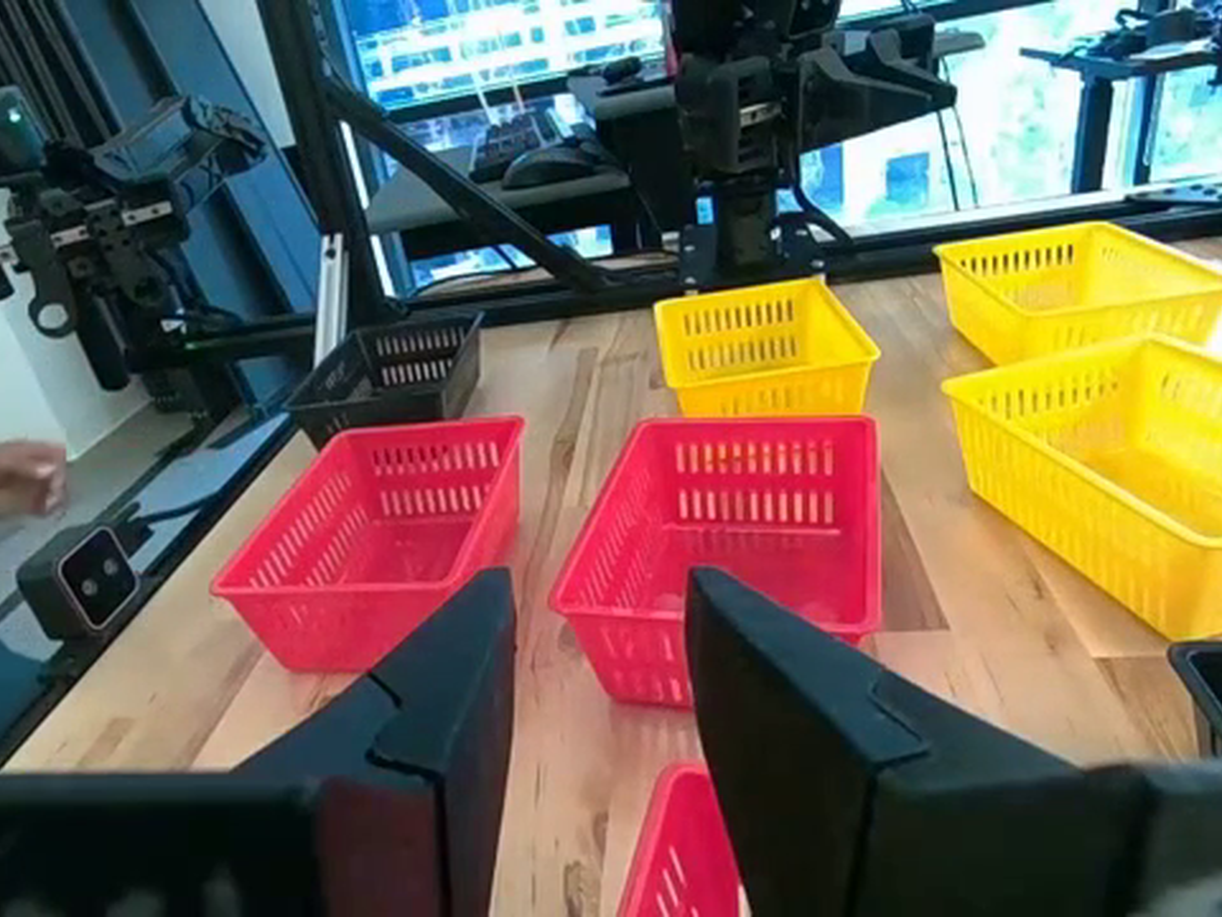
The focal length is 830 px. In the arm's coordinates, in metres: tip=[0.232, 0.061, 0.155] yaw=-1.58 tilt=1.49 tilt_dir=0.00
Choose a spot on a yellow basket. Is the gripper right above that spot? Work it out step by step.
Yellow basket: at (1144, 454)
Where the gripper would land: below the picture
Gap right in the picture ≈ 0.275 m
Gap up in the picture ≈ 0.279 m
Picture right, in the arm's axes = (cos(yaw), sin(yaw)) = (cos(-1.58), sin(-1.58)) = (-0.009, -1.000)
Picture up, in the arm's axes = (-sin(yaw), cos(yaw)) = (1.000, -0.009)
Move = gap right · picture right + gap up · picture up = 0.275 · (-0.009, -1.000) + 0.279 · (1.000, -0.009) = (0.277, -0.278) m
New position = tip + move = (0.232, 0.061) + (0.277, -0.278) = (0.509, -0.217) m
Distance to move = √(0.277² + (-0.278)²) = 0.392 m
Lined up (within 0.02 m)? 0.392 ≥ 0.02, so no
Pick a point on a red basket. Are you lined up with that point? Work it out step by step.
Red basket: at (393, 520)
Where the gripper would land: below the picture
Gap right in the picture ≈ -0.118 m
Gap up in the picture ≈ 0.340 m
Picture right, in the arm's axes = (cos(yaw), sin(yaw)) = (cos(-1.58), sin(-1.58)) = (-0.009, -1.000)
Picture up, in the arm's axes = (-sin(yaw), cos(yaw)) = (1.000, -0.009)
Move = gap right · picture right + gap up · picture up = -0.118 · (-0.009, -1.000) + 0.340 · (1.000, -0.009) = (0.341, 0.115) m
New position = tip + move = (0.232, 0.061) + (0.341, 0.115) = (0.573, 0.176) m
Distance to move = √(0.341² + 0.115²) = 0.360 m
Lined up (within 0.02 m)? 0.360 ≥ 0.02, so no
